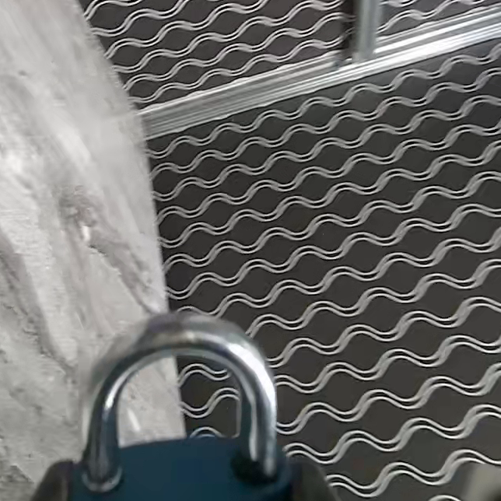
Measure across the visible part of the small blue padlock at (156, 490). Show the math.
Physical size ≈ 3.6 cm
Opposite edges: (71, 490), (289, 490)
Size in the image = 289 - 71 = 218 px
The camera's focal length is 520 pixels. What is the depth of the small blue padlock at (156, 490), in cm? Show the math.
Depth = focal length * physical size / size in the image = 520 * 3.6 / 218 = 8.6 cm
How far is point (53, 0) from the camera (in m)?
0.562
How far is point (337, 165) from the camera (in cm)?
84.1
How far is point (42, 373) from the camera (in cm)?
35.2
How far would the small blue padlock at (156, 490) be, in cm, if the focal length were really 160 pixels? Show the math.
Depth = focal length * physical size / size in the image = 160 * 3.6 / 218 = 2.6 cm
